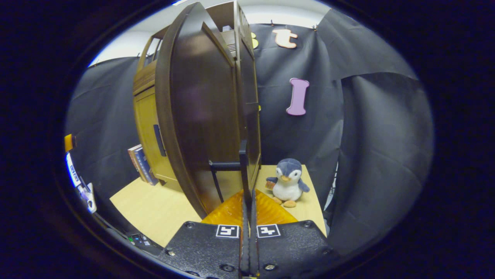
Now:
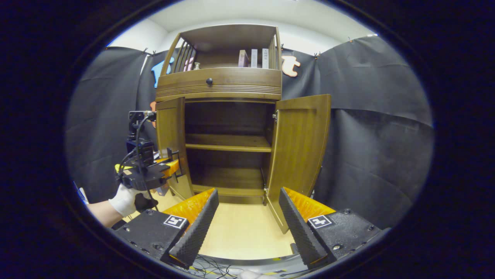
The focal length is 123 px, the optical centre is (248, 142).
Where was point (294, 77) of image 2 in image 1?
[293, 49]
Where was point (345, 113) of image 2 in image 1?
[364, 80]
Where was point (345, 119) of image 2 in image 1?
[365, 88]
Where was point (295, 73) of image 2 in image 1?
[294, 45]
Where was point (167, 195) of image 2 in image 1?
[157, 184]
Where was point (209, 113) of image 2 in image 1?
hidden
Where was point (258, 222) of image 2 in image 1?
hidden
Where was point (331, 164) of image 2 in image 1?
[353, 152]
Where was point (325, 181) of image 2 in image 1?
[346, 175]
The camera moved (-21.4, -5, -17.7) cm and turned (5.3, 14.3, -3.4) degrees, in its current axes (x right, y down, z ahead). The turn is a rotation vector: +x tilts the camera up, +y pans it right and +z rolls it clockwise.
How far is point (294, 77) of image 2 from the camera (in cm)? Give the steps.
In image 1: (293, 49)
Lens distortion: too large to triangulate
Depth ≈ 95.7 cm
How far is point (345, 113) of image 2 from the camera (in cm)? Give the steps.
In image 1: (364, 80)
Lens distortion: too large to triangulate
Depth ≈ 67.2 cm
